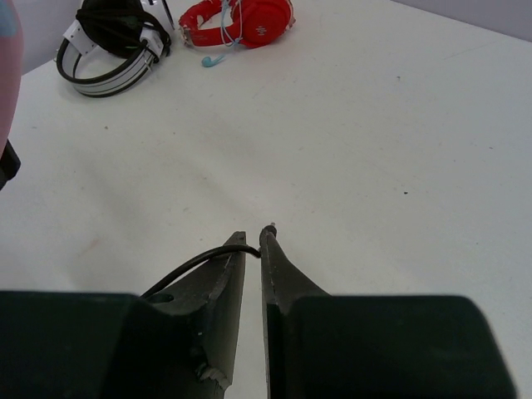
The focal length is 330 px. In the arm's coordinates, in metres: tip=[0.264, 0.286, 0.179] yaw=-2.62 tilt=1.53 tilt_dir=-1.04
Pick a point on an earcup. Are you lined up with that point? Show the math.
Earcup: at (267, 17)
Where the gripper would land if lowered vertically: (281, 335)
Gap right in the picture ≈ -0.005 m
Gap up in the picture ≈ 0.426 m
Picture right, in the arm's axes = (cos(yaw), sin(yaw)) = (cos(-2.62), sin(-2.62)) = (-0.867, -0.498)
Picture up, in the arm's axes = (-sin(yaw), cos(yaw)) = (0.498, -0.867)
Move = gap right × picture right + gap up × picture up = -0.005 × (-0.867, -0.498) + 0.426 × (0.498, -0.867) = (0.216, -0.367) m
Goal = tip + move = (0.264, 0.286) + (0.216, -0.367) = (0.480, -0.081) m
Distance to move = √(0.216² + (-0.367)²) = 0.426 m
Lined up (within 0.02 m)? 0.426 ≥ 0.02, so no
